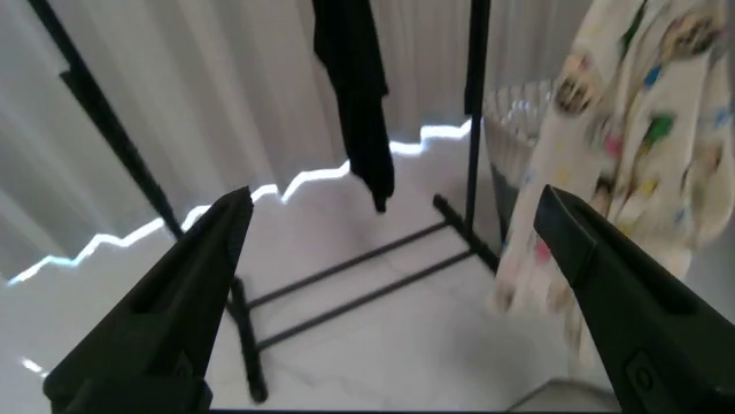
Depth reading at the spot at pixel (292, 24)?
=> Approximately 114.9 centimetres.
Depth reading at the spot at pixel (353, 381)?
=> Approximately 87.4 centimetres.
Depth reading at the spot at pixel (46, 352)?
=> Approximately 102.1 centimetres.
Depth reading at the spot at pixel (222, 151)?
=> Approximately 131.0 centimetres.
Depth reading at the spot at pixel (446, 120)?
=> Approximately 161.1 centimetres.
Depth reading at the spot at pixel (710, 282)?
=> Approximately 96.8 centimetres.
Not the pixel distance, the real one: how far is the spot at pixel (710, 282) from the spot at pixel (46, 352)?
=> I get 179.4 centimetres.
